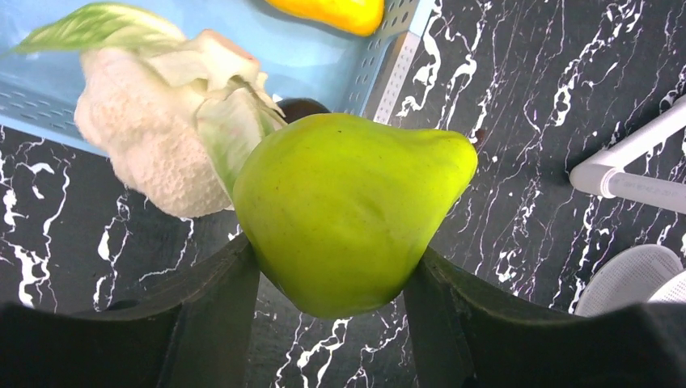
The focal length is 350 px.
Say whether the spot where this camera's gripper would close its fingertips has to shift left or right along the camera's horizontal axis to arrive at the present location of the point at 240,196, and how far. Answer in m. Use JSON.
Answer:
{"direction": "left", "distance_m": 0.029}

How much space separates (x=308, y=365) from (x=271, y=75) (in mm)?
301

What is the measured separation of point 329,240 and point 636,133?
0.463 metres

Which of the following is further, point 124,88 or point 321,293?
point 124,88

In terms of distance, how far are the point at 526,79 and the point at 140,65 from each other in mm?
361

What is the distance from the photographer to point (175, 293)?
8.0cm

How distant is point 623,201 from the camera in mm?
442

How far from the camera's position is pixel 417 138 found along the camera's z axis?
4.72 inches

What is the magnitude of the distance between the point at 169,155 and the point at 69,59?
18.4 centimetres

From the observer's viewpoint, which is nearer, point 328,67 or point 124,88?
point 124,88

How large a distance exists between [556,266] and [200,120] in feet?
1.512

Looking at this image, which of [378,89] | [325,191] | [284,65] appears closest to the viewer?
[325,191]

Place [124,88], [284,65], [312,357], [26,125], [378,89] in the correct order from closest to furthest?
[124,88] < [26,125] < [378,89] < [284,65] < [312,357]

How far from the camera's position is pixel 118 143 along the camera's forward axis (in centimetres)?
15.4

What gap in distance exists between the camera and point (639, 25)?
383 mm

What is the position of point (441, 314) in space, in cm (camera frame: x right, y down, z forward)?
(2.5, 2.8, 8.4)

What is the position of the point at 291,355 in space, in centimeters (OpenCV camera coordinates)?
(-4.8, 16.9, 37.2)

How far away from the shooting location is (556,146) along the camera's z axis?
39.4 centimetres

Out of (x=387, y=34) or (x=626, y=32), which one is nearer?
(x=387, y=34)

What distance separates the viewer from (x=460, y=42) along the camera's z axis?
335 millimetres

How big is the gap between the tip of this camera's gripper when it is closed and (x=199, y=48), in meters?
0.104

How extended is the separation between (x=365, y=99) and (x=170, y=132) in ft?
0.529

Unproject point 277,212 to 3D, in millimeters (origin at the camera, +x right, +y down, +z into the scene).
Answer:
(-18, 4, 105)

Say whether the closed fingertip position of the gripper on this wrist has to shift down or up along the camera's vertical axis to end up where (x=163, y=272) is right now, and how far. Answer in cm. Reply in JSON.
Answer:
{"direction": "down", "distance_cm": 5.0}

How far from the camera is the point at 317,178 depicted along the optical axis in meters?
0.102

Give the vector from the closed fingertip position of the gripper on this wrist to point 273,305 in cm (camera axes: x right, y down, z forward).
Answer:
(-6.1, 9.2, 20.4)

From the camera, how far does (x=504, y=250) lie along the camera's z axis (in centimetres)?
41.1
